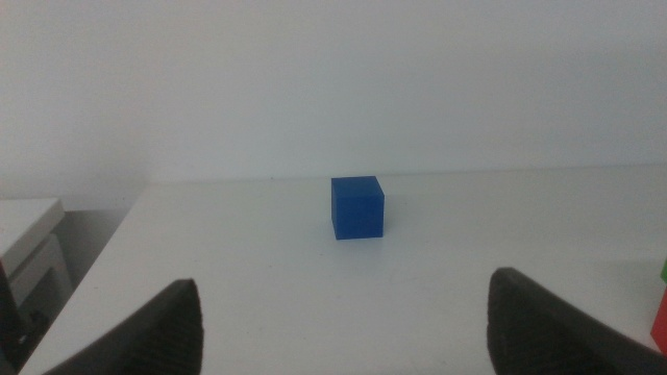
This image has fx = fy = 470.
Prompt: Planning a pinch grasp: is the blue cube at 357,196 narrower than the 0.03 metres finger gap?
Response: no

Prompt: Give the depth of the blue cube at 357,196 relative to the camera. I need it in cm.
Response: around 48.2 centimetres

